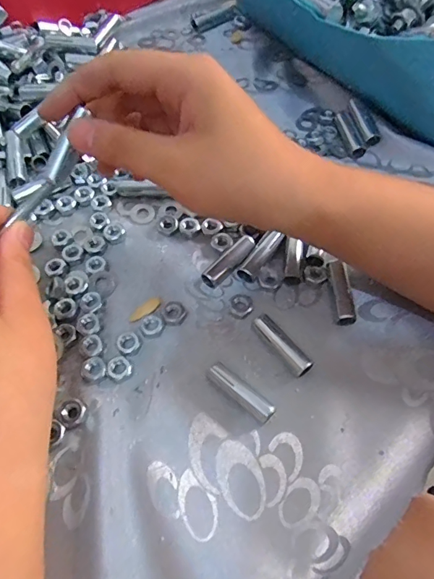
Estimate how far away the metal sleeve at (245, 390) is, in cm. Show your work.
Edges: (210, 367), (271, 417)
Actual span ≈ 4.1 cm
Apparent span = √((271 − 210)² + (417 − 367)²) = 79 px
Focal length ≈ 440 px
Distance = focal length × actual span ÷ apparent span = 440 × 4.1 ÷ 79 = 22.8 cm
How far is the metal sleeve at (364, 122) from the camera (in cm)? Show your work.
Edges: (353, 98), (374, 145)
Actual span ≈ 3.8 cm
Apparent span = √((374 − 353)² + (145 − 98)²) = 51 px
Distance = focal length × actual span ÷ apparent span = 440 × 3.8 ÷ 51 = 32.8 cm
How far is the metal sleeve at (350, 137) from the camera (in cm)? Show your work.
Edges: (338, 112), (359, 157)
Actual span ≈ 3.6 cm
Apparent span = √((359 − 338)² + (157 − 112)²) = 50 px
Distance = focal length × actual span ÷ apparent span = 440 × 3.6 ÷ 50 = 31.7 cm
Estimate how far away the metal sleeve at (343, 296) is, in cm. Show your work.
Edges: (336, 260), (348, 324)
Actual span ≈ 3.8 cm
Apparent span = √((348 − 336)² + (324 − 260)²) = 65 px
Distance = focal length × actual span ÷ apparent span = 440 × 3.8 ÷ 65 = 25.7 cm
